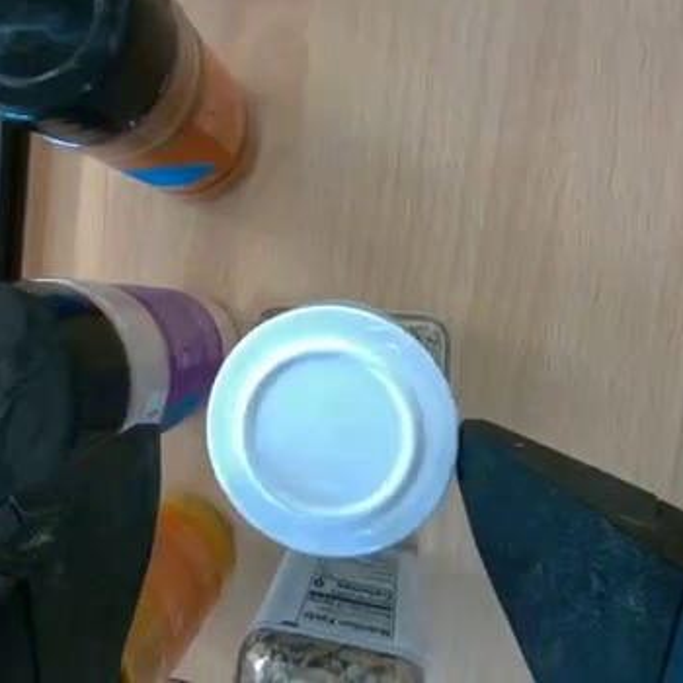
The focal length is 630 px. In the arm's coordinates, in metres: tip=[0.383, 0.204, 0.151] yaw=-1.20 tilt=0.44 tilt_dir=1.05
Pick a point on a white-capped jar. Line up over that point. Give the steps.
White-capped jar: at (334, 430)
Going straight down, the gripper lands at: (308, 446)
Gap right in the image ~ 0.004 m
Gap up in the image ~ 0.003 m
Image right, in the arm's axes = (cos(yaw), sin(yaw)) = (cos(-1.20), sin(-1.20)) = (0.362, -0.932)
Image up, in the arm's axes = (-sin(yaw), cos(yaw)) = (0.932, 0.362)
Move = gap right * image right + gap up * image up = 0.004 * (0.362, -0.932) + 0.003 * (0.932, 0.362) = (0.004, -0.003) m
Target = tip + move = (0.383, 0.204) + (0.004, -0.003) = (0.387, 0.201) m
Distance to move = sqrt(0.004**2 + (-0.003)**2) = 0.005 m
Already lined up (within 0.02 m)? 0.005 < 0.02, so yes
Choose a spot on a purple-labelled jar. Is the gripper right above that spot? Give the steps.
Purple-labelled jar: at (151, 352)
Going straight down, the gripper lands at: (308, 446)
Gap right in the image ~ -0.044 m
Gap up in the image ~ 0.015 m
Image right, in the arm's axes = (cos(yaw), sin(yaw)) = (cos(-1.20), sin(-1.20)) = (0.362, -0.932)
Image up, in the arm's axes = (-sin(yaw), cos(yaw)) = (0.932, 0.362)
Move = gap right * image right + gap up * image up = -0.044 * (0.362, -0.932) + 0.015 * (0.932, 0.362) = (-0.002, 0.046) m
Target = tip + move = (0.383, 0.204) + (-0.002, 0.046) = (0.381, 0.250) m
Distance to move = sqrt((-0.002)**2 + 0.046**2) = 0.046 m
Lined up (within 0.02 m)? 0.046 >= 0.02, so no
